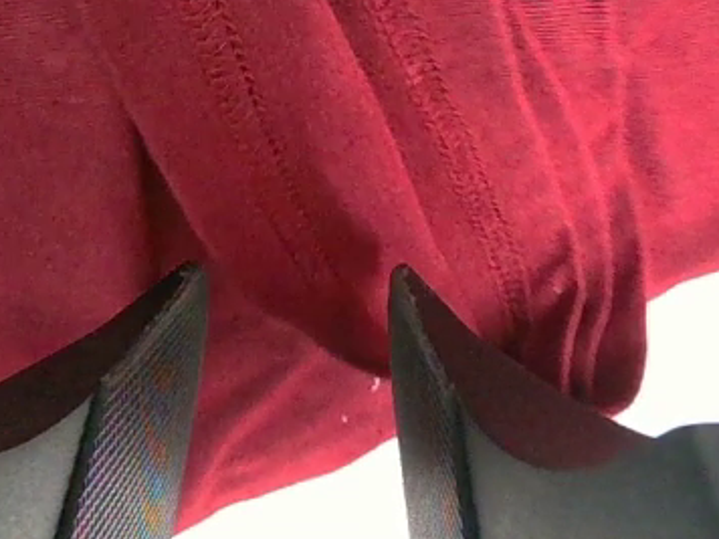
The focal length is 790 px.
**Question:** Please estimate the fingertips' distance from the cloth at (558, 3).
A. 0.03 meters
B. 0.07 meters
**Answer:** B. 0.07 meters

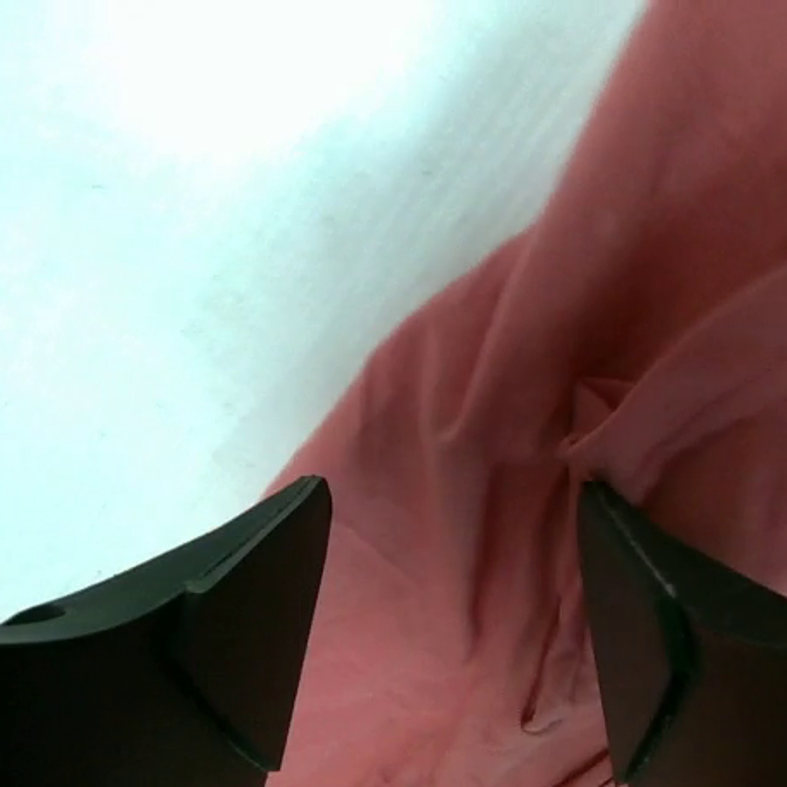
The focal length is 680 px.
**Question:** Please estimate the fingertips' distance from the pink cloth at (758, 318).
A. 0.03 meters
B. 0.07 meters
**Answer:** B. 0.07 meters

